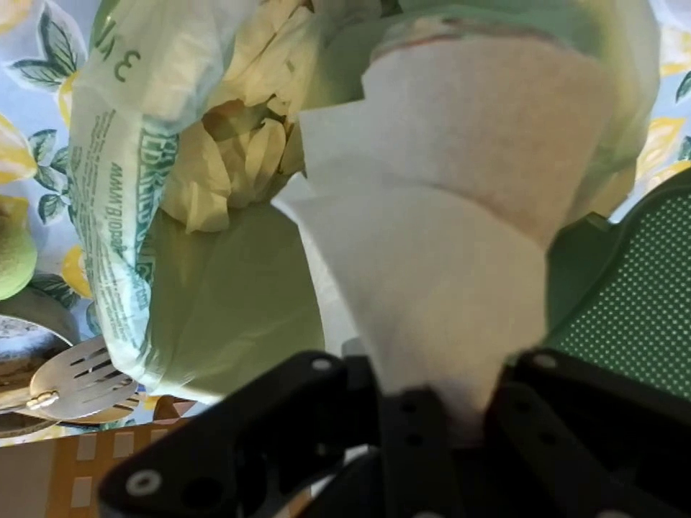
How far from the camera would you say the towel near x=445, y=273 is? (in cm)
13.5cm
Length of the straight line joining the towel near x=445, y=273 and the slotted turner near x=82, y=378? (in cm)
42.1cm
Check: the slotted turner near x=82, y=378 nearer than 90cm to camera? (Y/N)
Y
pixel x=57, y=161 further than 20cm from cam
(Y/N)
Y
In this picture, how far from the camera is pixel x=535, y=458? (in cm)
8.6cm
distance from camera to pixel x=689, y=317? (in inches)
9.0in
